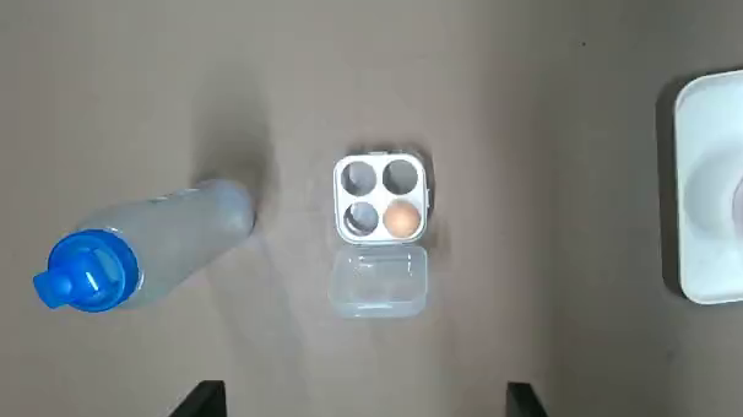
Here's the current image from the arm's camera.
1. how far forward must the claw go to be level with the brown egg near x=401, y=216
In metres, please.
around 0.384 metres
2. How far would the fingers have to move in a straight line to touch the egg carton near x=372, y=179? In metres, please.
around 0.414 metres
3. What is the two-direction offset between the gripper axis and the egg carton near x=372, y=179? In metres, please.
left by 0.025 metres; up by 0.064 metres
